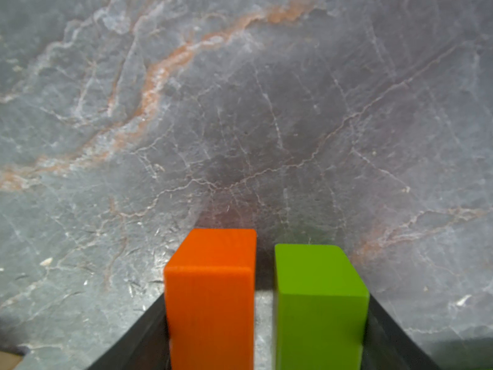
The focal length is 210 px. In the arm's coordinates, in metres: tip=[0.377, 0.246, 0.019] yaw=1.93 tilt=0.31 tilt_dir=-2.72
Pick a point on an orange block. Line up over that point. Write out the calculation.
Orange block: pixel (210, 266)
Where the gripper would land: (269, 299)
Gap right in the picture ~ -0.019 m
Gap up in the picture ~ 0.029 m
Picture right, in the arm's axes = (cos(yaw), sin(yaw)) = (cos(1.93), sin(1.93)) = (-0.352, 0.936)
Picture up, in the arm's axes = (-sin(yaw), cos(yaw)) = (-0.936, -0.352)
Move = gap right * picture right + gap up * picture up = -0.019 * (-0.352, 0.936) + 0.029 * (-0.936, -0.352) = (-0.020, -0.028) m
Target = tip + move = (0.377, 0.246) + (-0.020, -0.028) = (0.357, 0.218) m
Distance to move = sqrt((-0.020)**2 + (-0.028)**2) = 0.034 m
Lined up already (within 0.02 m)? 0.034 >= 0.02, so no
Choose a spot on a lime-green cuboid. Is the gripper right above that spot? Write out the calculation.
Lime-green cuboid: pixel (323, 294)
Where the gripper would land: (269, 299)
Gap right in the picture ~ 0.017 m
Gap up in the picture ~ 0.022 m
Picture right, in the arm's axes = (cos(yaw), sin(yaw)) = (cos(1.93), sin(1.93)) = (-0.352, 0.936)
Picture up, in the arm's axes = (-sin(yaw), cos(yaw)) = (-0.936, -0.352)
Move = gap right * picture right + gap up * picture up = 0.017 * (-0.352, 0.936) + 0.022 * (-0.936, -0.352) = (-0.027, 0.008) m
Target = tip + move = (0.377, 0.246) + (-0.027, 0.008) = (0.350, 0.254) m
Distance to move = sqrt((-0.027)**2 + 0.008**2) = 0.028 m
Lined up (within 0.02 m)? 0.028 >= 0.02, so no
